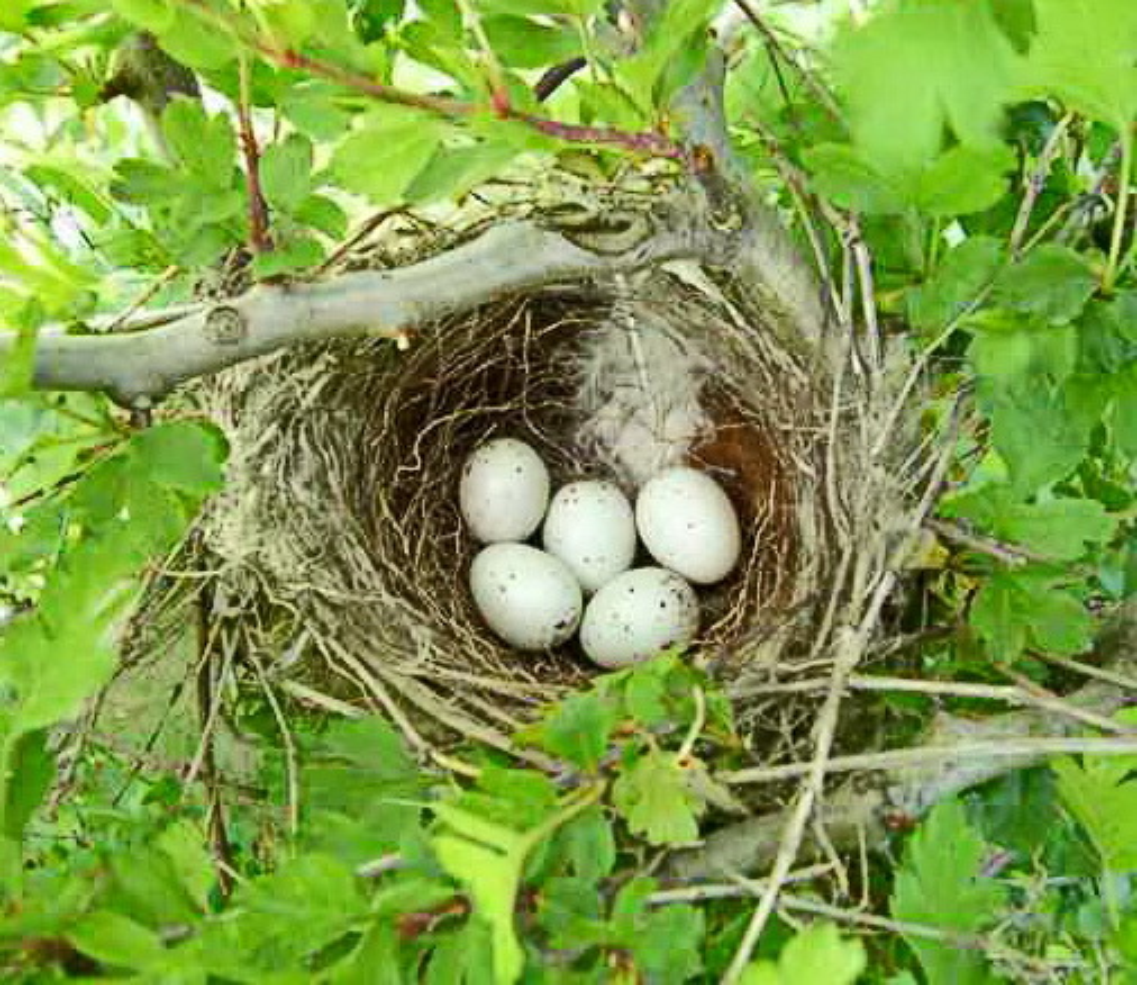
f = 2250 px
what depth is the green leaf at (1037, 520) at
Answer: 14 in
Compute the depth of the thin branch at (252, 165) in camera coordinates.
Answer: 13 in
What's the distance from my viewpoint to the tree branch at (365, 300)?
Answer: 14 in
